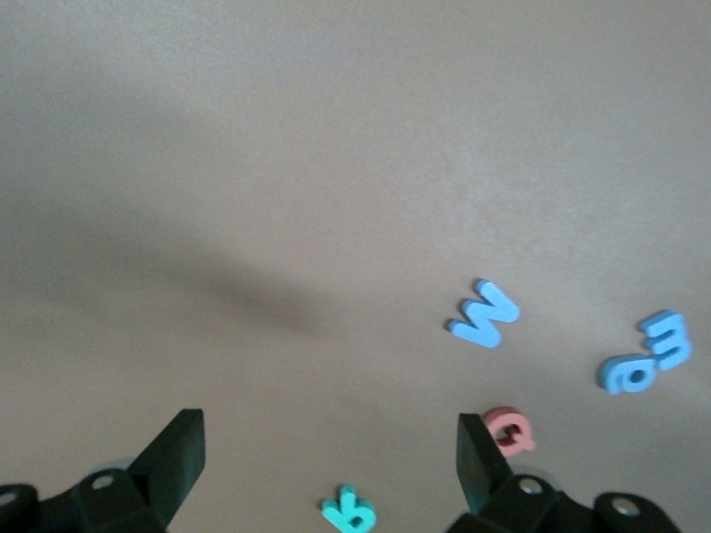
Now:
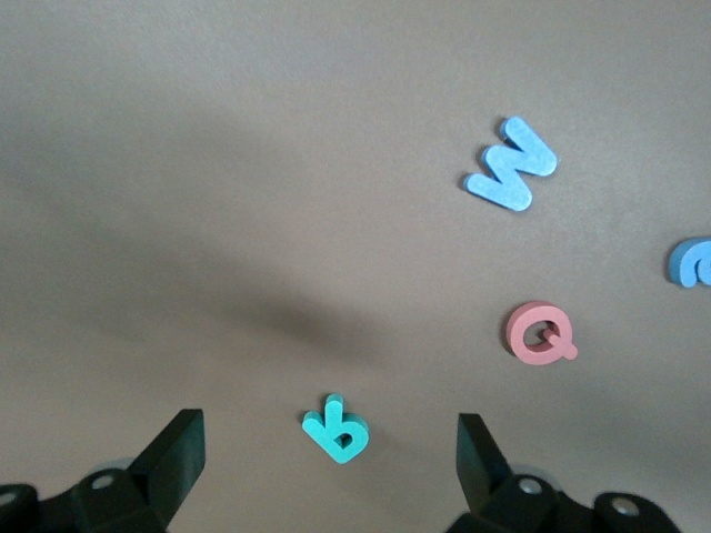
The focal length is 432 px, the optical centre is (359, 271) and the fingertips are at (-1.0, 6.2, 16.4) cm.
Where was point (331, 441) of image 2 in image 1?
[346, 523]
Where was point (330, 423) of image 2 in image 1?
[345, 510]
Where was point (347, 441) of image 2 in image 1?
[358, 522]
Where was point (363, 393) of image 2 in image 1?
[369, 481]
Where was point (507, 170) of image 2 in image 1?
[482, 319]
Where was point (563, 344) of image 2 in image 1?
[525, 440]
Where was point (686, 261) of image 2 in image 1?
[612, 376]
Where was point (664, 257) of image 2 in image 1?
[597, 371]
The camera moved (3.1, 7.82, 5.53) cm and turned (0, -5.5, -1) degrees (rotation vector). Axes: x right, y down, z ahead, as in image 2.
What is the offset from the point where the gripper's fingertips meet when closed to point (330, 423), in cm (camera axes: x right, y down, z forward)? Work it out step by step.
Same point in image 1: (345, 510)
Lens distortion: small
Without the rotation = (345, 510) rotated by (0, 5.5, 1) degrees = (382, 510)
Shift in y = 510 - 423 = 87 px
Pixels from centre = 510 - 271 = 239 px
Depth = (focal length * move down - pixels from centre * move ahead) / shift = (432 * 7.82 - 239 * 5.53) / 87 = (3378.24 - 1321.67) / 87 = 2056.57 / 87 = 23.6 cm
Right of the camera = (x - centre x) * depth / focal length = (330 - 359) * 23.6 / 432 = -1.6 cm
Down from the camera = (y - centre y) * depth / focal length = (423 - 271) * 23.6 / 432 = 8.3 cm
From the fingertips = (right, down, depth) - fingertips = (-1.6, 8.3, 23.6) - (-1.0, 6.2, 16.4) = (-0.6, 2.1, 7.2) cm
If I closed now, would that point be between the fingertips? no
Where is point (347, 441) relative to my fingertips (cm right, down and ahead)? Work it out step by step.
Same point in image 1: (358, 522)
Lens distortion: small
Without the rotation = (358, 522) rotated by (0, 5.5, 1) degrees = (395, 523)
Shift in y = 523 - 441 = 82 px
Pixels from centre = 523 - 271 = 252 px
Depth = (focal length * move down - pixels from centre * move ahead) / shift = (432 * 7.82 - 252 * 5.53) / 82 = (3378.24 - 1393.56) / 82 = 1984.68 / 82 = 24.2 cm
Right of the camera = (x - centre x) * depth / focal length = (347 - 359) * 24.2 / 432 = -0.7 cm
Down from the camera = (y - centre y) * depth / focal length = (441 - 271) * 24.2 / 432 = 9.5 cm
From the fingertips = (right, down, depth) - fingertips = (-0.7, 9.5, 24.2) - (-1.0, 6.2, 16.4) = (0.3, 3.3, 7.8) cm
If I closed now, would that point be between the fingertips? no
